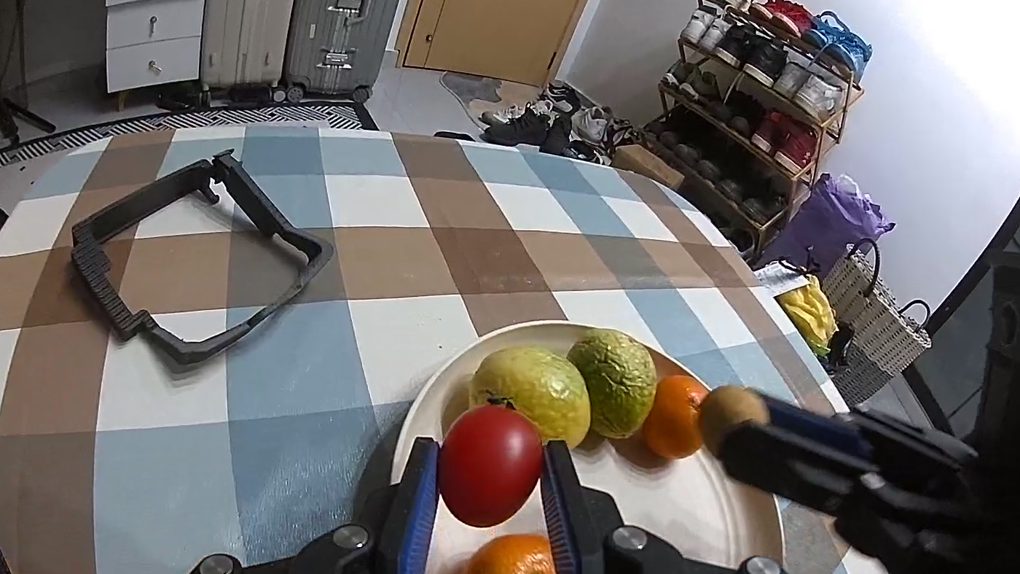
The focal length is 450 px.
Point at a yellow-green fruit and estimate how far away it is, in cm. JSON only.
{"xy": [539, 392], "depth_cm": 16.8}
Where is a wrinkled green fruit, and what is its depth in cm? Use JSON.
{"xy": [610, 370], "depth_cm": 19.3}
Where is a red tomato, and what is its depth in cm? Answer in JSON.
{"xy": [490, 475], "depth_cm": 11.0}
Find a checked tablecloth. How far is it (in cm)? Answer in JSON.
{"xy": [208, 426], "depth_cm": 15.9}
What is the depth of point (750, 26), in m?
1.088
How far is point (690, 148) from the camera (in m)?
1.460
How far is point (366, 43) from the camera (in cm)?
125.7
